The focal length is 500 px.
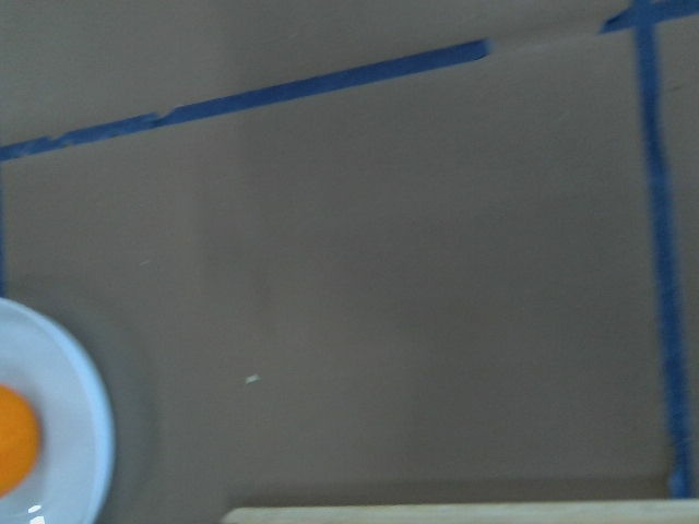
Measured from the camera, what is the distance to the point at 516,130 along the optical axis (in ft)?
0.86

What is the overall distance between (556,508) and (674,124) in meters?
0.20

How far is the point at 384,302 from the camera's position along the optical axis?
27.8 cm

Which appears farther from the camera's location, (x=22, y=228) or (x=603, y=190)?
(x=22, y=228)

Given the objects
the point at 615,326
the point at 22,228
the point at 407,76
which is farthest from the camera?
the point at 22,228

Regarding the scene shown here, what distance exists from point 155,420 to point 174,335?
5.4cm

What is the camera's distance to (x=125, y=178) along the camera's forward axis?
12.50 inches

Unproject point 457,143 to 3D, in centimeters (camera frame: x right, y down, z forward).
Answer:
(5.6, -6.2, 26.8)

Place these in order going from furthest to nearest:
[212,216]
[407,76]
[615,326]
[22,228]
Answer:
1. [22,228]
2. [212,216]
3. [407,76]
4. [615,326]

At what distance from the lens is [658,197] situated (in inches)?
9.65

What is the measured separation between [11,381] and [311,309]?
0.21m

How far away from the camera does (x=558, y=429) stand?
10.06 inches

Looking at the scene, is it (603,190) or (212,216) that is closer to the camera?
(603,190)

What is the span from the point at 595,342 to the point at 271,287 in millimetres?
175

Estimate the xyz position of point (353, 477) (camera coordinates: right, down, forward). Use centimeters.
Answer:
(0.1, 12.1, 28.1)

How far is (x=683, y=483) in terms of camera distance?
24.1 centimetres

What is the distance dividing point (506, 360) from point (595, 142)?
0.12 m

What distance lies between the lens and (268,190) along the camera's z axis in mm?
294

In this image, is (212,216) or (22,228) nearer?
(212,216)

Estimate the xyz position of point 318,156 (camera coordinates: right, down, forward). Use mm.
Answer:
(-18, -59, 287)

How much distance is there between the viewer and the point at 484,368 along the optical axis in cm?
26.4

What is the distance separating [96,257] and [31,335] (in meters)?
0.07

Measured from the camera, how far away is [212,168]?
0.30 m
